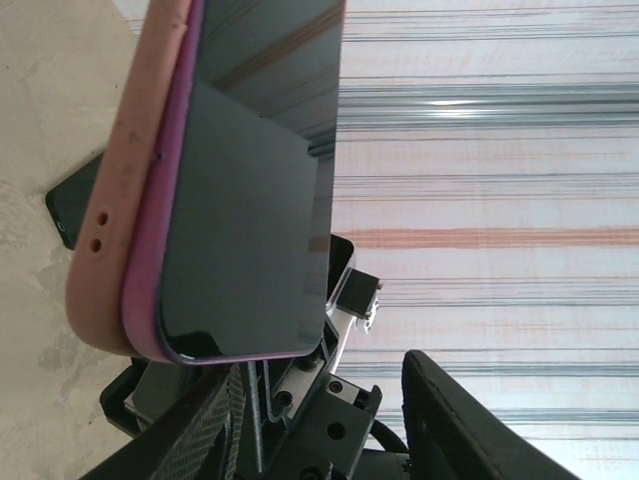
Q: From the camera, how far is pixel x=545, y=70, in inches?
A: about 26.0 inches
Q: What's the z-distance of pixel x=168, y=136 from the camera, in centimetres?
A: about 6.5 centimetres
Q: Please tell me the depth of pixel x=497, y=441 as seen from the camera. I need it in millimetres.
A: about 62 millimetres
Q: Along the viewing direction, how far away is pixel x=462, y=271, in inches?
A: about 27.0 inches
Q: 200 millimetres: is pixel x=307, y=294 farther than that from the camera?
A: no
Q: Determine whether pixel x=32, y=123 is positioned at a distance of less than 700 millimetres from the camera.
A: yes
